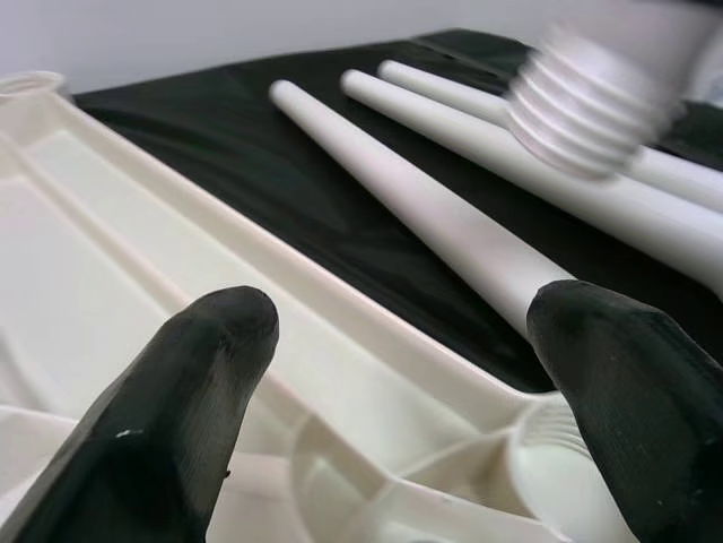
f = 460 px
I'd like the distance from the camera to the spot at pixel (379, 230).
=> About 0.284 metres.
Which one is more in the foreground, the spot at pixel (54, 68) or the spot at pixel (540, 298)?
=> The spot at pixel (540, 298).
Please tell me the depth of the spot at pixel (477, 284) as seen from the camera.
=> About 0.219 metres.
